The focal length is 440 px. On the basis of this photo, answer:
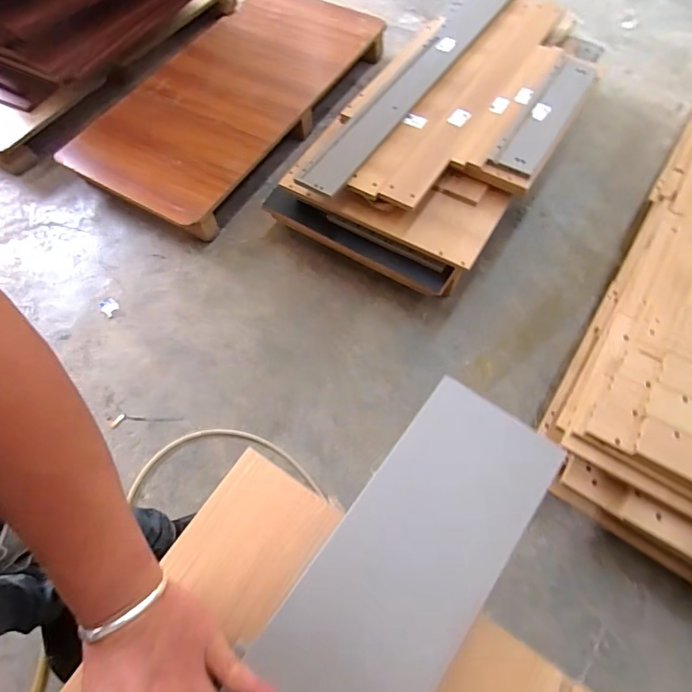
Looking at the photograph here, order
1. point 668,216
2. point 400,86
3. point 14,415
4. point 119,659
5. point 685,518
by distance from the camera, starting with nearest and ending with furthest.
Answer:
point 14,415 < point 119,659 < point 685,518 < point 668,216 < point 400,86

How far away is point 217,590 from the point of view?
0.372 metres

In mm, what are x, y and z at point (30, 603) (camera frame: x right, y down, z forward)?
(-588, 478, 823)

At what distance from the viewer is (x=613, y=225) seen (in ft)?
4.387

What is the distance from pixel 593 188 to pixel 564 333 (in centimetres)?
59.6

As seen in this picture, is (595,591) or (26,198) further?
(26,198)

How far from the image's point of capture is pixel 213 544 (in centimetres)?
39.2

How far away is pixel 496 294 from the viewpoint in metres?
1.258

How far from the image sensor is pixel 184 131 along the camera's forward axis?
1391mm

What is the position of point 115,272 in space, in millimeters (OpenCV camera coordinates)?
(-683, -216, 1310)

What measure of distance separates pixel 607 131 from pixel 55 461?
183.2cm

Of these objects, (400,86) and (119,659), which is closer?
(119,659)

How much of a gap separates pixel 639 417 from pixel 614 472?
0.107 metres

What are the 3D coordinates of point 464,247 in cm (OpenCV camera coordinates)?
(29.7, -24.7, 110.6)

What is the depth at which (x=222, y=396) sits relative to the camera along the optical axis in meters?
1.161

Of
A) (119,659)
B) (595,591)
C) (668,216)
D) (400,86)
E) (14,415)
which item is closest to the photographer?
(14,415)

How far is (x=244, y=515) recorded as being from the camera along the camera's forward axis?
15.84 inches

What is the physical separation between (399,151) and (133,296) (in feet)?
2.792

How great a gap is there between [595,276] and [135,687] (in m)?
1.335

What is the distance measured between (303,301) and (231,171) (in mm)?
447

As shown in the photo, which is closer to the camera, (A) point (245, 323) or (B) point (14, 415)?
(B) point (14, 415)

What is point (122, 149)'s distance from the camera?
139.5 centimetres

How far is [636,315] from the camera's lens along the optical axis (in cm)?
91.2
